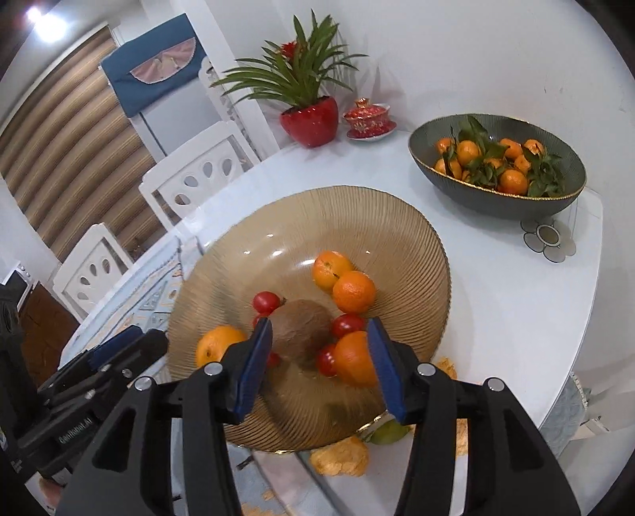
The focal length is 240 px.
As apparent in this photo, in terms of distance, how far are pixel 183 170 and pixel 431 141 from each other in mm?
680

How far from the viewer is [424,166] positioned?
0.246 metres

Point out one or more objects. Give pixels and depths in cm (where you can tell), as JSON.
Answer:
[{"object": "brown kiwi", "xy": [301, 330], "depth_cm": 20.0}, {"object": "red potted plant", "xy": [311, 123], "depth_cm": 52.5}, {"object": "green fruit", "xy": [389, 433], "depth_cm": 15.1}, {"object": "red lidded cup", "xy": [367, 119], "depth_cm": 45.2}, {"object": "amber ribbed glass plate", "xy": [317, 199]}, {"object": "mandarin", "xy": [353, 357], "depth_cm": 16.0}]

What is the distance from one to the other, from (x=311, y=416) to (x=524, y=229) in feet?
1.036

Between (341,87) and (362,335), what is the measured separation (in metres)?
0.653

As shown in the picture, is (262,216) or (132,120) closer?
(262,216)

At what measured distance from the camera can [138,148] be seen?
126.3cm

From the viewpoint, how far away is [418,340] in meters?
0.162

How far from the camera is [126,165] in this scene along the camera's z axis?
126.2 centimetres

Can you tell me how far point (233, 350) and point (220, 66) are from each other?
883 mm

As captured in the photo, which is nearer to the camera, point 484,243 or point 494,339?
point 494,339

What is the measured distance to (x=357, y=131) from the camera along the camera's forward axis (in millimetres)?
490

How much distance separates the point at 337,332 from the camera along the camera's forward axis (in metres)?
0.207

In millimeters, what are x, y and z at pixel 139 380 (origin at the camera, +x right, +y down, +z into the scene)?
(-63, 42, 63)

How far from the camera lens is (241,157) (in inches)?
28.02

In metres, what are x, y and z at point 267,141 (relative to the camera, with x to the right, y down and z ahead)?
(-0.162, -0.393, 0.720)

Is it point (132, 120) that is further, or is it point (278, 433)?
point (132, 120)

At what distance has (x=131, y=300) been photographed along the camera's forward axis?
0.396 metres
